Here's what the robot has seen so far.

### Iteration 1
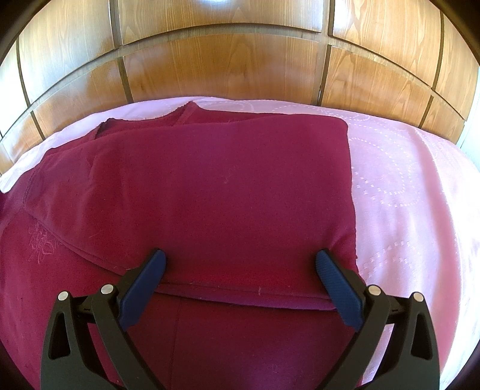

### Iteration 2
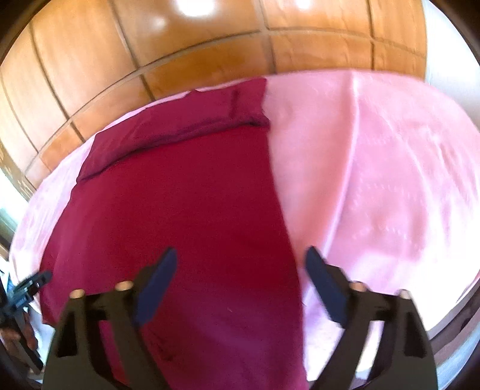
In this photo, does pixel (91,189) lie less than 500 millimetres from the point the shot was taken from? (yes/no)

Yes

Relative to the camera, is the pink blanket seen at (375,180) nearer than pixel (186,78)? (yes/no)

Yes

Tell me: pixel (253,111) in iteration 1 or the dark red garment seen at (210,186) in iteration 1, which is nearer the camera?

The dark red garment seen at (210,186) in iteration 1

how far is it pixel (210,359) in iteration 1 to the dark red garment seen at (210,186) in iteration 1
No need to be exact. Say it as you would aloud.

One hundred five millimetres

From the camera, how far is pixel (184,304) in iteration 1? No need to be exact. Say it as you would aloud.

Ninety millimetres

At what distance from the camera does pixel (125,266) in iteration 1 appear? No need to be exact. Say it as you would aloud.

Ninety-five millimetres

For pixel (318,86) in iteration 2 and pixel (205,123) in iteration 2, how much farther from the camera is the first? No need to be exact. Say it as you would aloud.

Sixty-four millimetres

